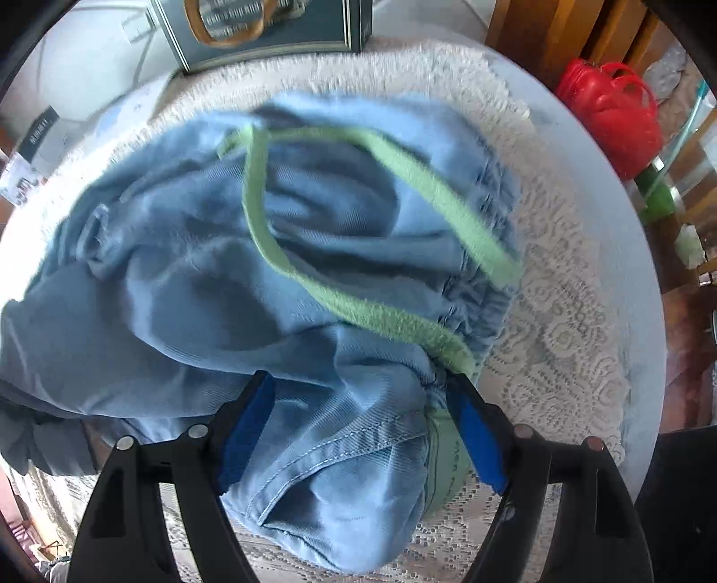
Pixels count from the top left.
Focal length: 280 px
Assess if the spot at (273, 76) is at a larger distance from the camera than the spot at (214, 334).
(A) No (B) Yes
B
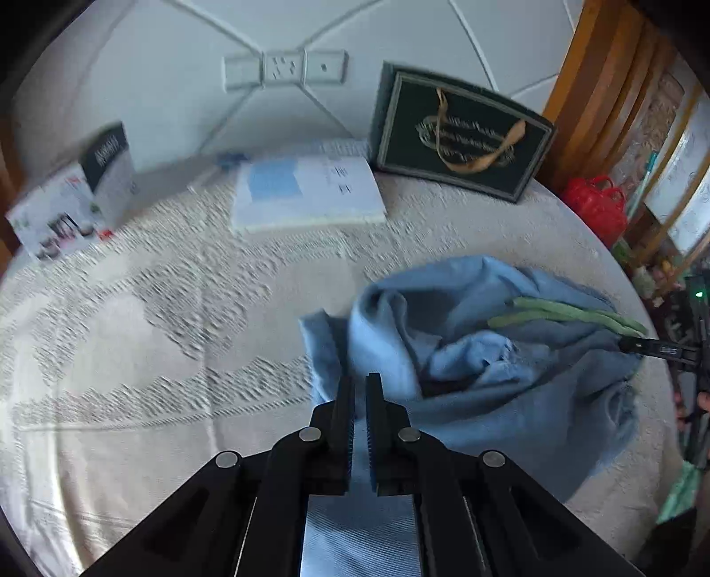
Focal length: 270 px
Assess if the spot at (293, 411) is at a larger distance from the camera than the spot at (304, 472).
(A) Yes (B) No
A
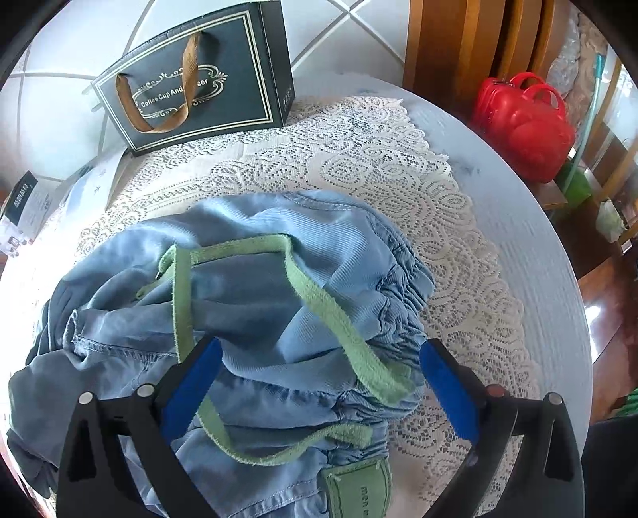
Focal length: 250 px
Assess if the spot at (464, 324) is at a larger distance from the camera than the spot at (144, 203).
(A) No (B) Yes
A
